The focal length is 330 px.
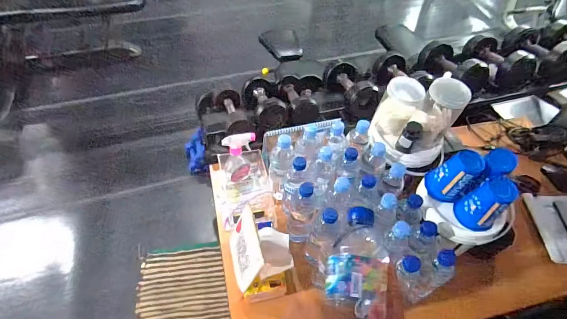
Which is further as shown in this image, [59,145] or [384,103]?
[59,145]

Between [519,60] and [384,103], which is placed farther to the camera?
[519,60]

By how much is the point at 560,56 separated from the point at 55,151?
2893mm

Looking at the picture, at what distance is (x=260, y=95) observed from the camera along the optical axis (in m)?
1.132

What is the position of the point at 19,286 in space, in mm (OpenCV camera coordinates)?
(-1263, 607, 1562)

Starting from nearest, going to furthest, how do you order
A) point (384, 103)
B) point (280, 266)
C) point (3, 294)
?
point (280, 266) → point (384, 103) → point (3, 294)

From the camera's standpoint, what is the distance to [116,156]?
2224 mm

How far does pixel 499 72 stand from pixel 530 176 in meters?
0.494

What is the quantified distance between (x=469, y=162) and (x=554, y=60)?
108.5cm

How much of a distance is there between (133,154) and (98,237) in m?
0.631

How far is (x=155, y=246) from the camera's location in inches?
77.11

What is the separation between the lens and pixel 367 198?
823mm

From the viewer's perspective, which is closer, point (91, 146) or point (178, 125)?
point (91, 146)

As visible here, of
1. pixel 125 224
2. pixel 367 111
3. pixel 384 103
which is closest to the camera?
pixel 384 103

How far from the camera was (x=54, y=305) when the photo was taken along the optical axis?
1.618 metres

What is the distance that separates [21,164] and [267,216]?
197.2 cm

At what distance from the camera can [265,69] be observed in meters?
2.515

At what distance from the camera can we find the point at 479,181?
72.1 centimetres

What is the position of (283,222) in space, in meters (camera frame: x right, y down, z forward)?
(0.001, 0.176, 0.917)

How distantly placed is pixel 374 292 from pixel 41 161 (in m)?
2.517

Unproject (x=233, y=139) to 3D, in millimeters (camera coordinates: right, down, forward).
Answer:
(-139, -56, 911)

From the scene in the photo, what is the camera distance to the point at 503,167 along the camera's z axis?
0.715 m

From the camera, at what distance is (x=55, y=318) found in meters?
1.592
